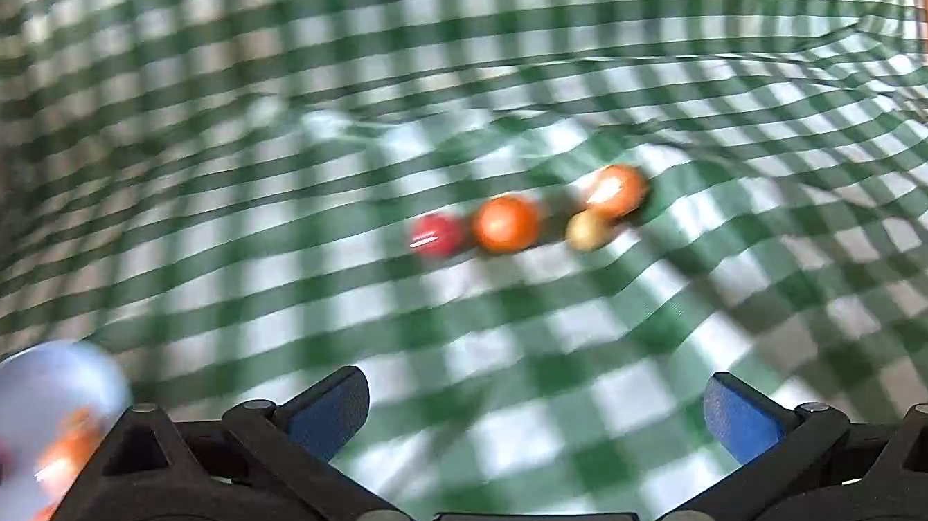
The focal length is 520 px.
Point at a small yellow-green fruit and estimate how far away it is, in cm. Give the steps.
Pixel: (586, 233)
Edge pixels: (573, 246), (602, 217)
Apparent size = sqrt((602 - 573)**2 + (246 - 217)**2) = 41 px
Physical size ~ 2.7 cm
Depth = focal length * physical size / apparent size = 520 * 2.7 / 41 = 34.2 cm
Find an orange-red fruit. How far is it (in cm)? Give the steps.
Pixel: (506, 223)
Edge pixels: (473, 223), (539, 223)
Apparent size = 539 - 473 = 66 px
Physical size ~ 4.3 cm
Depth = focal length * physical size / apparent size = 520 * 4.3 / 66 = 33.9 cm
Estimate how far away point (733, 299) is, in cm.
29.2
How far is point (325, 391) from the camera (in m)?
0.107
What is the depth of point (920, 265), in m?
0.306
